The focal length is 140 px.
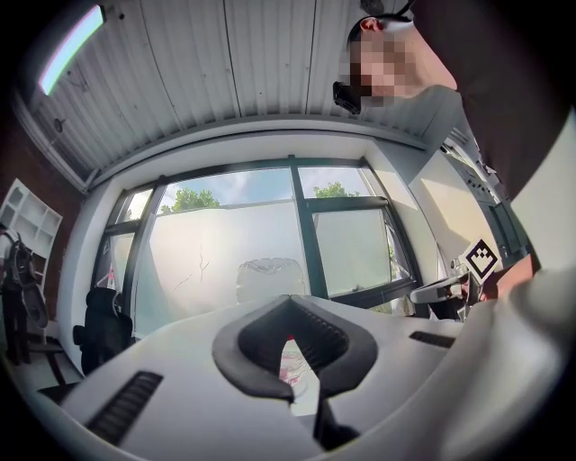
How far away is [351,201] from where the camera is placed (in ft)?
3.834

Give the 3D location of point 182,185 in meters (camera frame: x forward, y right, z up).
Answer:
(1.347, -1.259, 0.534)

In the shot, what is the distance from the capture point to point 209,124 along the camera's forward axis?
1132 millimetres

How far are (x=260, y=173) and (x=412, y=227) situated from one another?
1.563 m

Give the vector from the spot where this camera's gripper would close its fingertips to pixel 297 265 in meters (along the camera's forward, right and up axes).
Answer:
(0.352, 0.027, -0.068)

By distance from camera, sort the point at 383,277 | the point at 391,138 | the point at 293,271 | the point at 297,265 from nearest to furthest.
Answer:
1. the point at 293,271
2. the point at 297,265
3. the point at 383,277
4. the point at 391,138

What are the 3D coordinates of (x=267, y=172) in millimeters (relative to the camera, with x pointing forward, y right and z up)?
(1400, -212, 631)

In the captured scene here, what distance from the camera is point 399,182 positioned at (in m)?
0.995

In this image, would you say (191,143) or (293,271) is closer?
(293,271)

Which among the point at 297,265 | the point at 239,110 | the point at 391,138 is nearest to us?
the point at 297,265

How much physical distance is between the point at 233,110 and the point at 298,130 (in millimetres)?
733

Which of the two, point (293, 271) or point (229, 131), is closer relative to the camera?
point (293, 271)

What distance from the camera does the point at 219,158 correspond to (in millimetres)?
1311

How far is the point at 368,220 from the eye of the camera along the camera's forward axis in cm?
116.8

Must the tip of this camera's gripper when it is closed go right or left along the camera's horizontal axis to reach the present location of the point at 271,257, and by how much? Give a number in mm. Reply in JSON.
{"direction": "left", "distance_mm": 128}

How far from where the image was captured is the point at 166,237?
105.8 centimetres

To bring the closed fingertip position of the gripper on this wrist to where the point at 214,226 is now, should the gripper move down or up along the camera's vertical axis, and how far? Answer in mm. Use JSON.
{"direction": "up", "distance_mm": 88}

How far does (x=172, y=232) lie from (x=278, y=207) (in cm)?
105.9

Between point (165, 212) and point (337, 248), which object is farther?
point (165, 212)

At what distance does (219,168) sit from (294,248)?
1.249 m

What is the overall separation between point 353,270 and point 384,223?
0.613 m

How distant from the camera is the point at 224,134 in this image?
1.163 metres

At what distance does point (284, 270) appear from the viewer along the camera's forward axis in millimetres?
400

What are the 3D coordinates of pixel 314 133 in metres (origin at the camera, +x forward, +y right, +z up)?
(1.202, 0.279, 0.990)

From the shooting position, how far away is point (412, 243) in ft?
3.047

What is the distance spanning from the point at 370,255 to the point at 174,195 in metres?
2.120

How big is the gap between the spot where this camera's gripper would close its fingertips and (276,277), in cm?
28.4
